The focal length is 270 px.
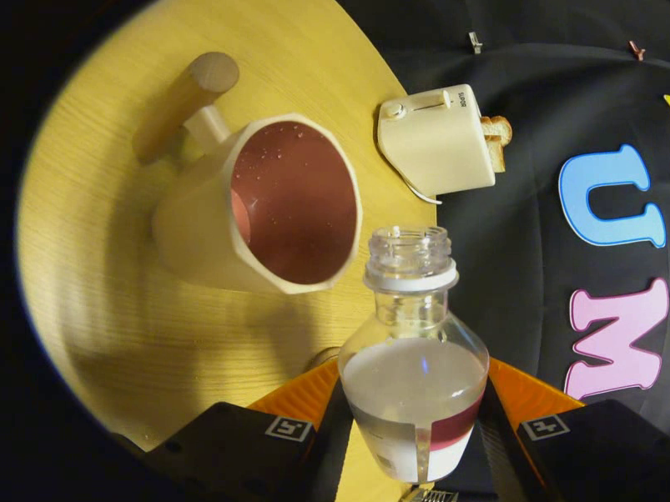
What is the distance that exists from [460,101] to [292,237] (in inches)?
12.74

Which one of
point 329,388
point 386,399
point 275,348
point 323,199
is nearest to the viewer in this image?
point 386,399

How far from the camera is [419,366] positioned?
86 mm

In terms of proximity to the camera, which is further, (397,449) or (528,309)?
(528,309)

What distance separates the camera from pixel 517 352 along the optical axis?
493mm

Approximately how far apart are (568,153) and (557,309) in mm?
475

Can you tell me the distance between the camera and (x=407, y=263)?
8.6cm

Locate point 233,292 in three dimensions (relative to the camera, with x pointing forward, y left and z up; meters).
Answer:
(0.176, 0.071, -0.031)

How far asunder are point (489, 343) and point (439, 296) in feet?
1.969

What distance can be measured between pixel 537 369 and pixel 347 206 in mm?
656

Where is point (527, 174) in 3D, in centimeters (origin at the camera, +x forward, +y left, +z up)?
(53.9, -47.3, 22.8)

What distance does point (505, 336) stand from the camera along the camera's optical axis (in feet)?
1.703

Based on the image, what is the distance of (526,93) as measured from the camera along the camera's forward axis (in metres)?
0.552

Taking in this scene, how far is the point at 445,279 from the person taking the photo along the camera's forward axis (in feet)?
0.279

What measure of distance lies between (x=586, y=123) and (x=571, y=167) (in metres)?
0.196

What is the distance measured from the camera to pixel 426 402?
80 millimetres

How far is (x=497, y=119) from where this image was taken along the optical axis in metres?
0.343

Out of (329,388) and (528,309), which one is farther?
(528,309)

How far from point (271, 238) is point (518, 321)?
0.601m

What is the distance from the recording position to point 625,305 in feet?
1.127

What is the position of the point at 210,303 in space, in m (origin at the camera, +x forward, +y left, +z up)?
(0.160, 0.082, -0.037)

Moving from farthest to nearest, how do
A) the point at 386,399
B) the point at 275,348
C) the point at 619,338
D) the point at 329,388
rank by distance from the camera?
the point at 619,338, the point at 275,348, the point at 329,388, the point at 386,399

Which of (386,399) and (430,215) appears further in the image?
(430,215)
